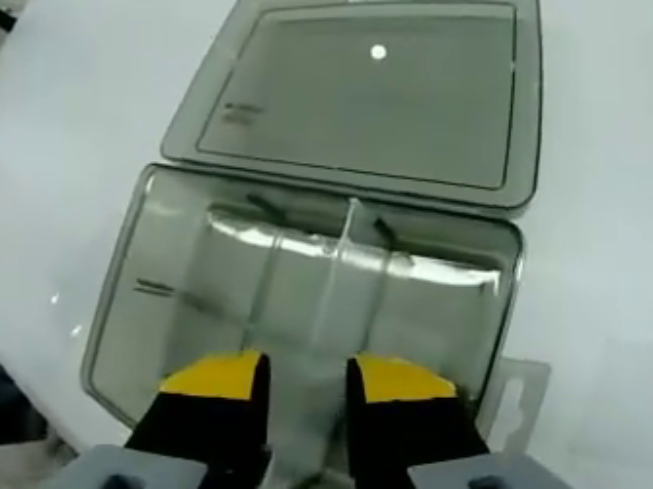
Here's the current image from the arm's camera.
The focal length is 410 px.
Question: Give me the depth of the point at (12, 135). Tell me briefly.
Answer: 36.1 centimetres.

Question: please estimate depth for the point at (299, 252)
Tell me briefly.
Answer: 18.9 centimetres.

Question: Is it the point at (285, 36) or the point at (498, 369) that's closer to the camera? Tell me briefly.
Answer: The nearer one is the point at (498, 369).

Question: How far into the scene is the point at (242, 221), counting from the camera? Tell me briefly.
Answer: 20.4 centimetres, roughly.

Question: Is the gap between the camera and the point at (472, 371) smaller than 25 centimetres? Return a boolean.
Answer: true

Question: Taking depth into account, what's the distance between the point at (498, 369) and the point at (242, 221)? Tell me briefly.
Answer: It comes to 14.1 centimetres.

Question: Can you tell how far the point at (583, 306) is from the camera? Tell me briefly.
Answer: It's about 13.8 centimetres away.

